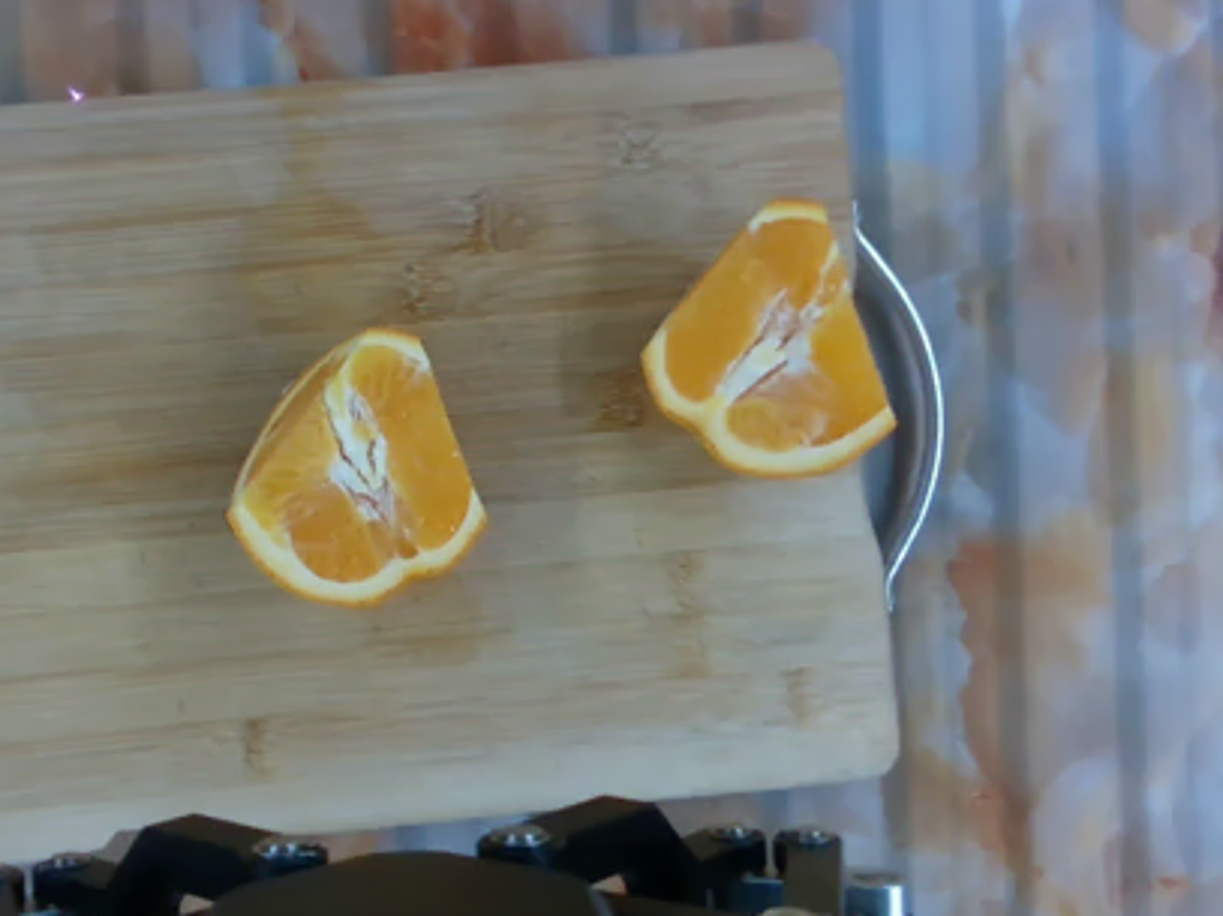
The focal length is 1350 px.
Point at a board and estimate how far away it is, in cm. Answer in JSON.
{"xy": [79, 268], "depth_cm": 42.7}
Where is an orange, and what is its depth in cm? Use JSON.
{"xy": [353, 503], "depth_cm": 39.1}
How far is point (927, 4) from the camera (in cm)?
44.9
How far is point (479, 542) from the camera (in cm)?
43.0
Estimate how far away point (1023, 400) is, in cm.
45.2
